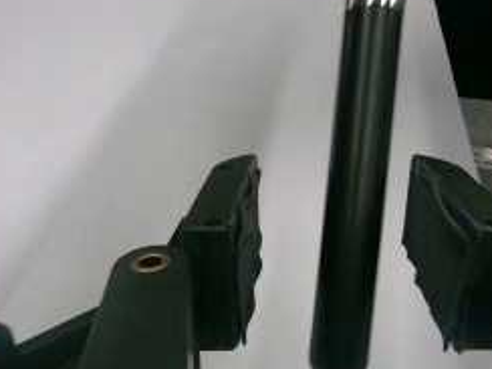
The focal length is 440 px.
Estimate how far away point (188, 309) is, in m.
0.067
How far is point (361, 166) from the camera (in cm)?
8.7
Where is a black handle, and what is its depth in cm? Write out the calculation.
Position in the image: (357, 190)
Endpoints: (329, 173), (385, 179)
Size in pixels = sqrt((385 - 329)^2 + (179 - 173)^2) = 56 px
Real size: about 1.1 cm
Depth = focal length * real size / size in pixels = 440 * 1.1 / 56 = 8.6 cm
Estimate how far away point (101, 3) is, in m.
0.363
